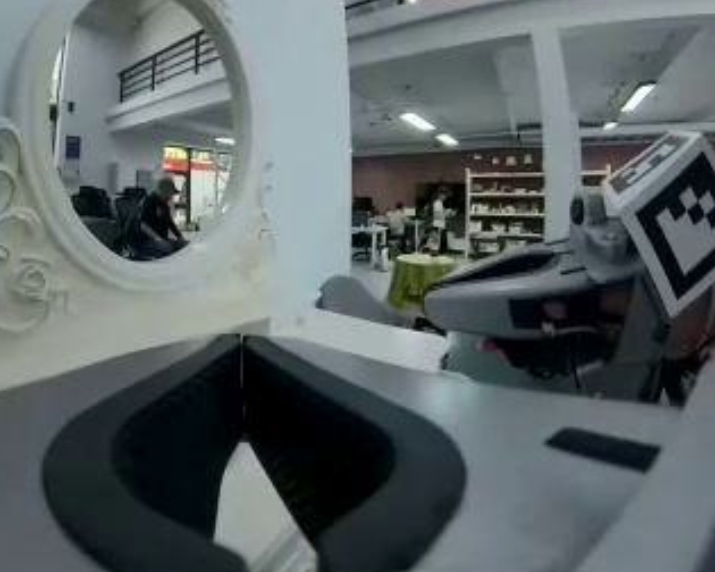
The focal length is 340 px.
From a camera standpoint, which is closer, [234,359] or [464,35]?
[234,359]

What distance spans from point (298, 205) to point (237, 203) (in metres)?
0.292

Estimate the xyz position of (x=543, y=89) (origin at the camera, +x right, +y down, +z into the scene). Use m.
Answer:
(1.639, -1.455, 2.546)

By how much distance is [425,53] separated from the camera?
2.738 m

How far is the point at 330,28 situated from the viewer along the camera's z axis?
102.4 cm

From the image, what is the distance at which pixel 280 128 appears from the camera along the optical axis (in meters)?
0.833

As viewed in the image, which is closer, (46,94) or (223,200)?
(46,94)

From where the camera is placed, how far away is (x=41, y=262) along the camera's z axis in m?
0.365

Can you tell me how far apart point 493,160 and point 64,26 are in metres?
6.753

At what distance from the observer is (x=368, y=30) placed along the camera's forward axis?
8.746 ft

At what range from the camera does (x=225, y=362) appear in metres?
0.099

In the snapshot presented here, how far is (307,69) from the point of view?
3.026ft

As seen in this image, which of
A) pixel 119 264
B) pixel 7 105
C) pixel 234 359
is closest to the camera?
pixel 234 359

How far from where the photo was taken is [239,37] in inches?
23.17

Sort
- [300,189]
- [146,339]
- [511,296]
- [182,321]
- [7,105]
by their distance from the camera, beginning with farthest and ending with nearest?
1. [300,189]
2. [182,321]
3. [146,339]
4. [7,105]
5. [511,296]

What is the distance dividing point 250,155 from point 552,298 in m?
0.692

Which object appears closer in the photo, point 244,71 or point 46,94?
point 46,94

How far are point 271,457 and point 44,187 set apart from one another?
0.492 metres

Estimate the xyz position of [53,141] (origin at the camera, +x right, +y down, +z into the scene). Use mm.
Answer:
(-423, -181, 327)

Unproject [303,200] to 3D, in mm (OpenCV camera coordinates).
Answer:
(-157, -251, 1014)

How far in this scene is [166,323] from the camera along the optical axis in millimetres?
627

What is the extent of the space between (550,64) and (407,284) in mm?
2944

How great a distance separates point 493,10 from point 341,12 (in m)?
2.145
